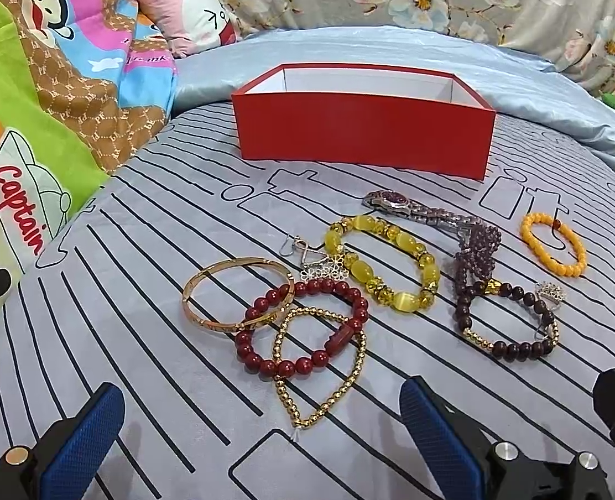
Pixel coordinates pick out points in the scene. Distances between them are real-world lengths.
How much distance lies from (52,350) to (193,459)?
0.110 m

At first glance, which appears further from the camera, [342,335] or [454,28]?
[454,28]

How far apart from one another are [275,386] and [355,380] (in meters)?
0.035

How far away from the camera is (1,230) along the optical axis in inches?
7.33

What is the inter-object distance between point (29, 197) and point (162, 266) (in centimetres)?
15.6

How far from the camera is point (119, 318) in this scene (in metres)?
0.168

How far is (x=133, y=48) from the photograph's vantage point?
0.603m

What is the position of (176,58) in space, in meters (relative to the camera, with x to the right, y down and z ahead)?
(-0.353, -0.566, 0.819)

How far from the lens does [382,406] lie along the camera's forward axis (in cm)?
13.0

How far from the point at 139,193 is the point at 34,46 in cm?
26.9

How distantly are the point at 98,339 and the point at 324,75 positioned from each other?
1.321ft

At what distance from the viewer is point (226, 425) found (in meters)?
0.125

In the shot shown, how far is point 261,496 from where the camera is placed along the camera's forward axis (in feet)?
0.332

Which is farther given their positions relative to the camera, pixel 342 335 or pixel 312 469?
pixel 342 335

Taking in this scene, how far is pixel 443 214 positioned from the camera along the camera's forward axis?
0.227 metres

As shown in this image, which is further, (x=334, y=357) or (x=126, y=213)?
(x=126, y=213)

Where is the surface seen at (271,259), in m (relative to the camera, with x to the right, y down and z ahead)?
(-0.021, 0.005, 0.204)

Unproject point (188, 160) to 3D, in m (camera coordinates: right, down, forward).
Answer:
(-0.116, -0.092, 0.318)

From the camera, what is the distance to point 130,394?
0.435 ft

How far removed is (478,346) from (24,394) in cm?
24.1

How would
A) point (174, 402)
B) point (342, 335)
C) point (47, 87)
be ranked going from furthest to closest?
point (47, 87) → point (342, 335) → point (174, 402)

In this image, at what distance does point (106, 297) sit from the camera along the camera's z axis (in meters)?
0.179

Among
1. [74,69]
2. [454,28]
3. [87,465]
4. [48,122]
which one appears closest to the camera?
[87,465]
